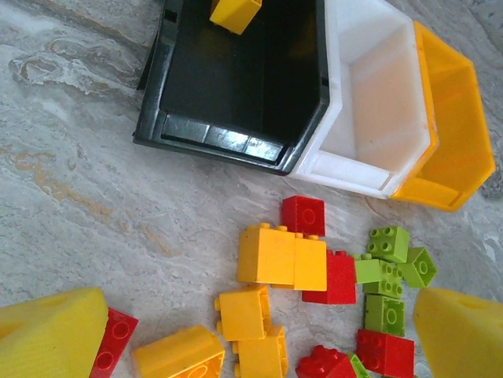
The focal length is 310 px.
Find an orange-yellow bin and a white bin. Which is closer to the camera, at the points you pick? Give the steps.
Orange-yellow bin: pixel (458, 167), depth ~ 35.9 cm
White bin: pixel (371, 138), depth ~ 32.6 cm
Compare the depths: 32.6 < 35.9
Closer: white bin
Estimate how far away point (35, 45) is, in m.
0.20
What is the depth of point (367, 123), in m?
0.33
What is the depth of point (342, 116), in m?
0.34
